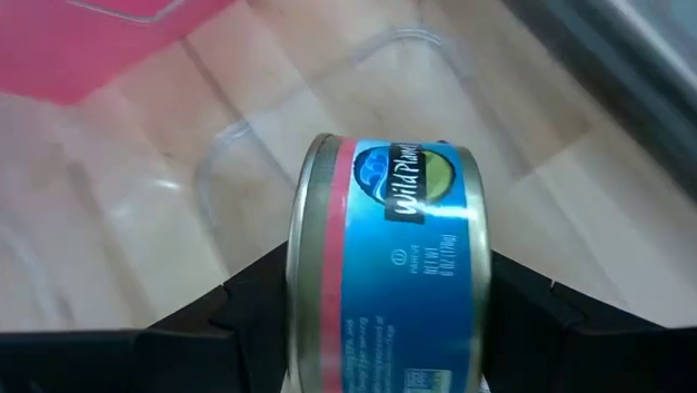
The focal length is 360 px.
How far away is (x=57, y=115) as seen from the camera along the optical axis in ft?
0.701

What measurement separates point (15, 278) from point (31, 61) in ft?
0.399

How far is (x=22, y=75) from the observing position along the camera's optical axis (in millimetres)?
180

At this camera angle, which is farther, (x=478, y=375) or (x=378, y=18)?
(x=378, y=18)

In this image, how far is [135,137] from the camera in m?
0.200

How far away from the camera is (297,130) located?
7.06 inches

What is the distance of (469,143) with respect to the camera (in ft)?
0.528

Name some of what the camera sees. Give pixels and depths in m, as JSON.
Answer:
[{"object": "blue-labelled tuna can", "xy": [391, 265], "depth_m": 0.077}]

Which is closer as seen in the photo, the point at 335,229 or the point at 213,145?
the point at 335,229

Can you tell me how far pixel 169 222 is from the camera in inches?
7.42

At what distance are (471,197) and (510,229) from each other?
7.9 centimetres

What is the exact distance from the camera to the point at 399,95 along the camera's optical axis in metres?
0.170

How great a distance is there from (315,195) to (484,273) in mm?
41

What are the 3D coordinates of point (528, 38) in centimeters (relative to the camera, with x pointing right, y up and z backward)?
(8.1, 7.1, -16.0)

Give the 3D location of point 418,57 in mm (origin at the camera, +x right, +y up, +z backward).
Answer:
(33, 66, -171)

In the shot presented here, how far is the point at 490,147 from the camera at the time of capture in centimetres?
15.8

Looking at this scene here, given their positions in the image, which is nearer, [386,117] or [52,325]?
[386,117]
